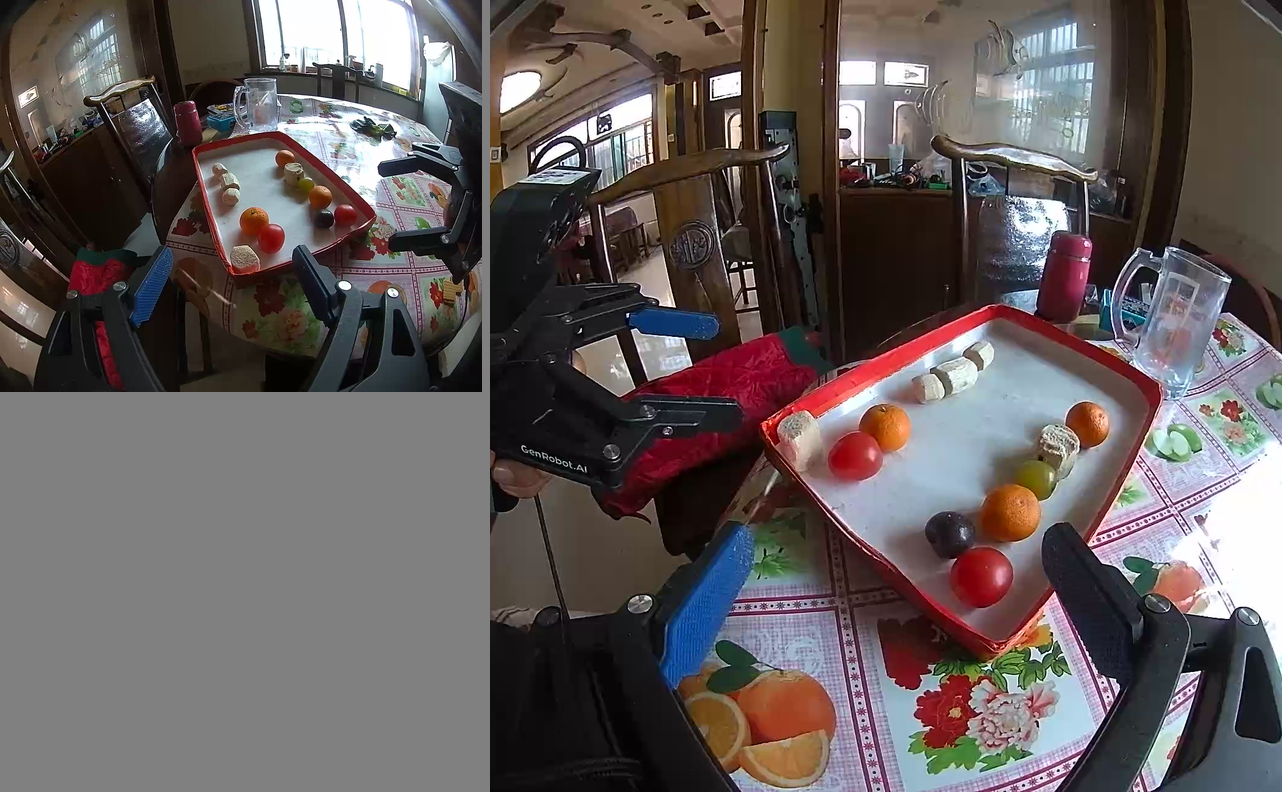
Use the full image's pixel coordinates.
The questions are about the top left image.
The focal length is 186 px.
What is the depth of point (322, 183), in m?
0.29
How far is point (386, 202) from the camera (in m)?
0.24
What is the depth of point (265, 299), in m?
0.17
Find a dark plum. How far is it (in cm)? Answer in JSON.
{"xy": [324, 218], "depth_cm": 21.2}
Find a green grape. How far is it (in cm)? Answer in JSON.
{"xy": [305, 183], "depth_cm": 26.6}
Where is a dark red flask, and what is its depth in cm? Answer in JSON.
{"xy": [188, 124], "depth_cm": 50.0}
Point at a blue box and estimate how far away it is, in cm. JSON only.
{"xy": [222, 122], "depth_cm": 49.9}
